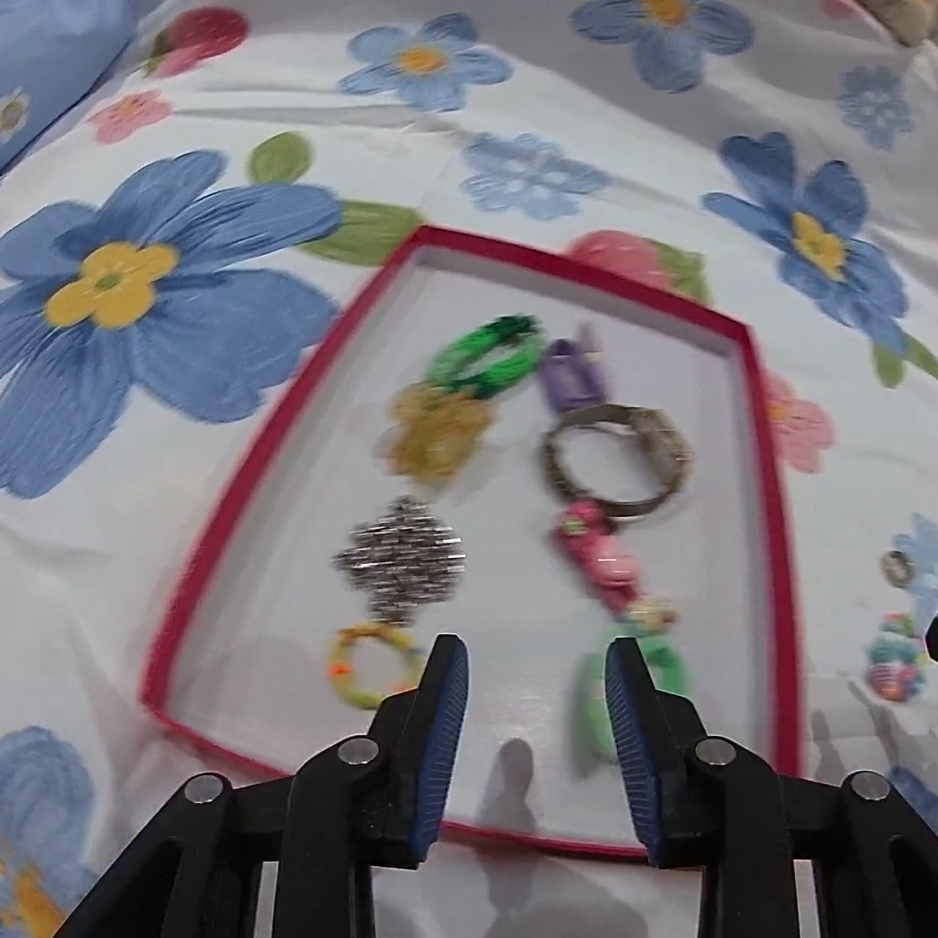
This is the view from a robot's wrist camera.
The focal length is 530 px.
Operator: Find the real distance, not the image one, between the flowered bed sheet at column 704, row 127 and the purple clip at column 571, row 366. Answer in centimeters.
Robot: 36.8 cm
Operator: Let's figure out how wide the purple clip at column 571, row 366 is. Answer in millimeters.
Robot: 30 mm
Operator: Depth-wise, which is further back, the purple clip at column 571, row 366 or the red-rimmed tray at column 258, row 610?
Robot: the purple clip
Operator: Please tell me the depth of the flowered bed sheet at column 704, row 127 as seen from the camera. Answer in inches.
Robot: 15.5 in
